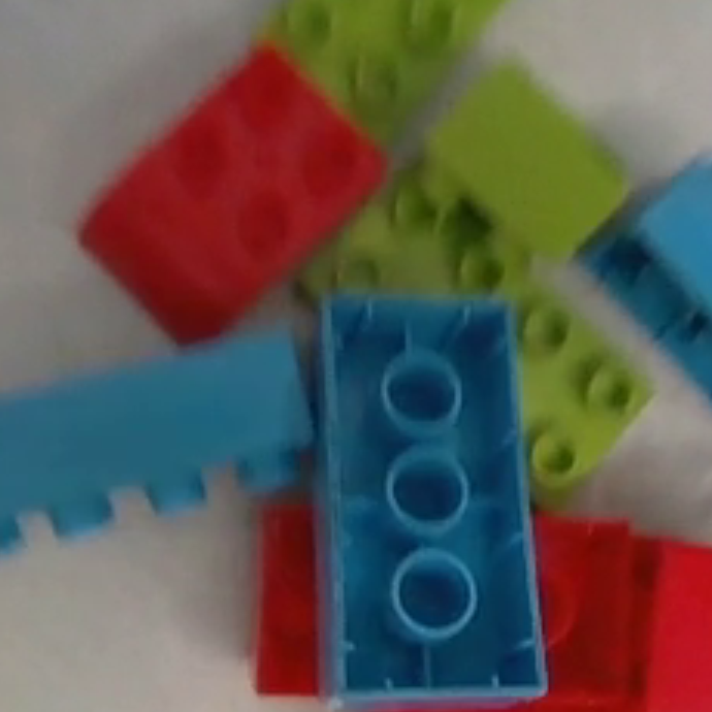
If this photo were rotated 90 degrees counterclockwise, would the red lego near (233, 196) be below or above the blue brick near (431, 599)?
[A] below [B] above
A
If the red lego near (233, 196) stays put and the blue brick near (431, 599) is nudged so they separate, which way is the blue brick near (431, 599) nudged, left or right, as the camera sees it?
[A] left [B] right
B
